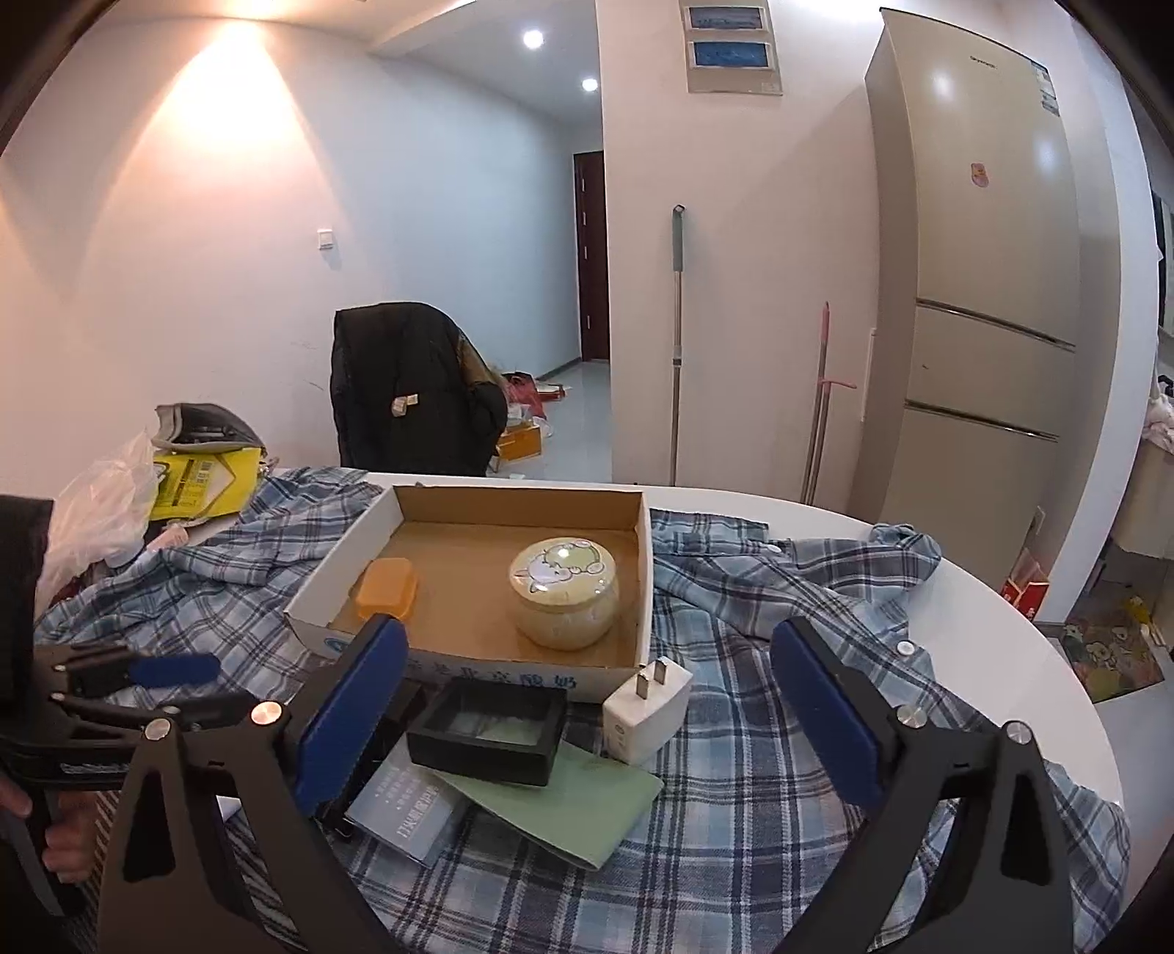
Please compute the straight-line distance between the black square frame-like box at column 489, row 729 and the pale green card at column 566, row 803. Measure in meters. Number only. 0.064
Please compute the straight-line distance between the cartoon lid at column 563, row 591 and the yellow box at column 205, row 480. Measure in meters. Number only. 0.581
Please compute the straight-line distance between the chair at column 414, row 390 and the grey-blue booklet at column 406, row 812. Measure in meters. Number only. 1.414
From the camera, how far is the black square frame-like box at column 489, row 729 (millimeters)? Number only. 212
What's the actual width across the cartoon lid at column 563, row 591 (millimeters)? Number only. 67
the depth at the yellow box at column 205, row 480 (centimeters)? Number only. 48.0
